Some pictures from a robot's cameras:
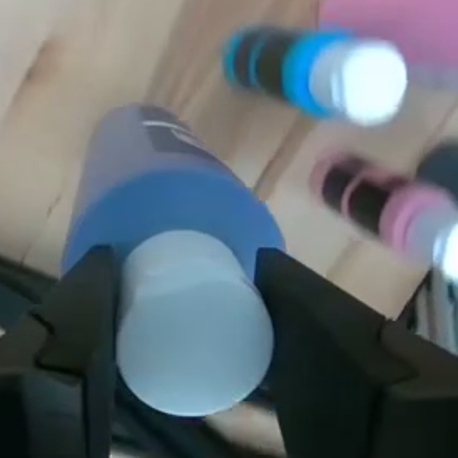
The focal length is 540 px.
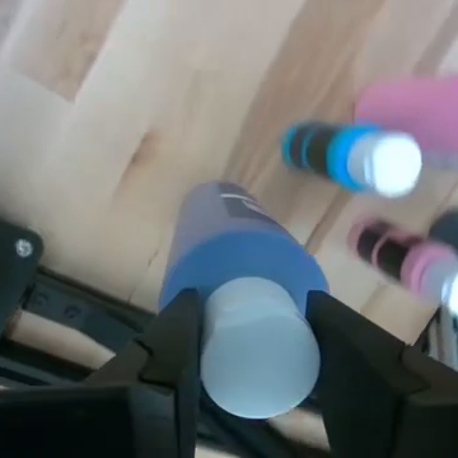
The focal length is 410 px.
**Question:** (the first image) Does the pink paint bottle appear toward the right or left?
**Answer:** right

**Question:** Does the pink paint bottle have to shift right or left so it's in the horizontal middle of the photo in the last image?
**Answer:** left

